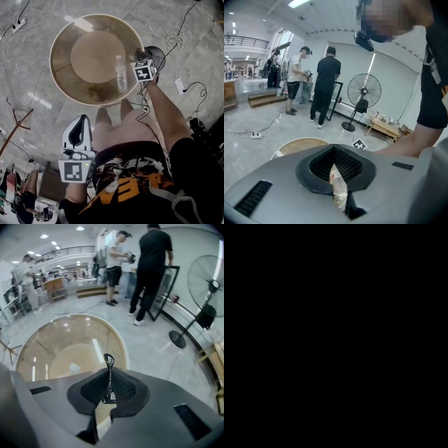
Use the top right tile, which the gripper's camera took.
The distance from the camera to the spot at pixel (x=391, y=121) exceeds that to the low wooden table located at (x=385, y=126) by 0.9 feet.
Depth-wise, of the spot at pixel (x=346, y=126) and the spot at pixel (x=366, y=142), the nearer is the spot at pixel (x=366, y=142).
Going straight from the spot at pixel (x=346, y=126) to the low wooden table located at (x=385, y=126) covers 3.7 feet.
In camera coordinates, the spot at pixel (x=306, y=147) has a depth of 1.8 feet.
The photo places the spot at pixel (x=368, y=104) at a depth of 4.8 feet.
The z-distance from the camera to the spot at pixel (x=275, y=145) is 2.3 feet.
